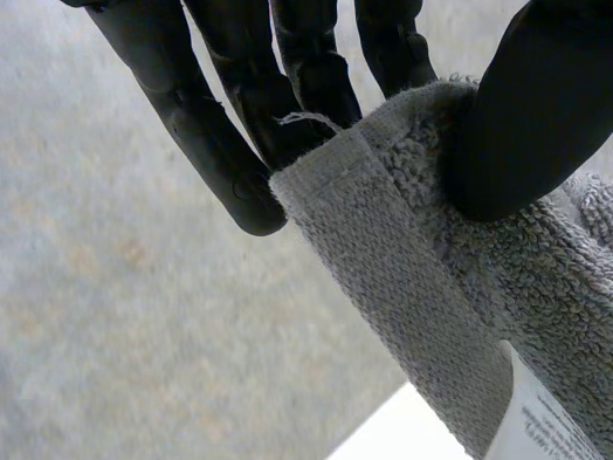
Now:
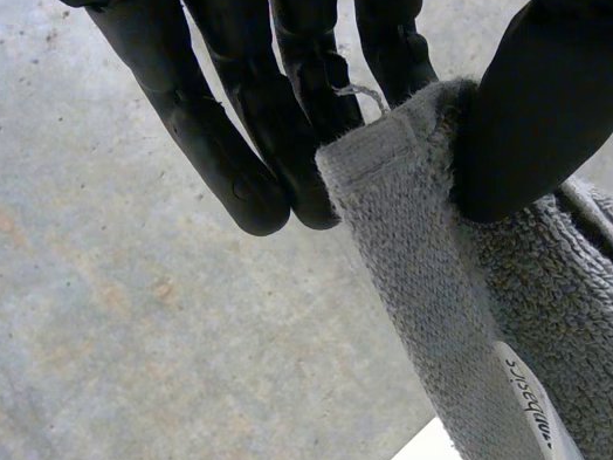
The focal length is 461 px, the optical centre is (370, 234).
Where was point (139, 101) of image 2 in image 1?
[106, 59]
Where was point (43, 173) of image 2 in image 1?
[1, 130]
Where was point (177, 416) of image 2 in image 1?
[151, 379]
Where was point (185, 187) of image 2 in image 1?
[154, 148]
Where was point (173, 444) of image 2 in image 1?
[148, 407]
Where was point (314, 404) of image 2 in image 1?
[290, 366]
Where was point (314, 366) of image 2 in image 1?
[290, 329]
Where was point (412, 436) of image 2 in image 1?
[388, 396]
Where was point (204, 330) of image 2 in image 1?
[177, 293]
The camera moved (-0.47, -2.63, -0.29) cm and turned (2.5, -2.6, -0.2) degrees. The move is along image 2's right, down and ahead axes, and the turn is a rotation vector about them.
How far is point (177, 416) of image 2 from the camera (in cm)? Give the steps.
Same point in image 1: (151, 379)
Lens distortion: small
Corrected for the turn = (151, 379) rotated by (-2.5, 2.6, 0.2) degrees = (173, 397)
Shift in y = 397 - 416 = -19 px
Pixels from centre = 397 - 234 = 163 px
Depth = (focal length × move down - pixels from centre × move ahead) / shift = (461 × (-2.63) - 163 × (-0.29)) / (-19) = (-1212.43 - (-47.27)) / (-19) = -1165.16 / (-19) = 61.3 cm
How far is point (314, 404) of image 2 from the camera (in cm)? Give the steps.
Same point in image 1: (290, 366)
Lens distortion: small
Corrected for the turn = (290, 366) rotated by (-2.5, 2.6, 0.2) degrees = (310, 387)
Shift in y = 387 - 404 = -17 px
Pixels from centre = 387 - 234 = 153 px
Depth = (focal length × move down - pixels from centre × move ahead) / shift = (461 × (-2.63) - 153 × (-0.29)) / (-17) = (-1212.43 - (-44.37)) / (-17) = -1168.06 / (-17) = 68.7 cm
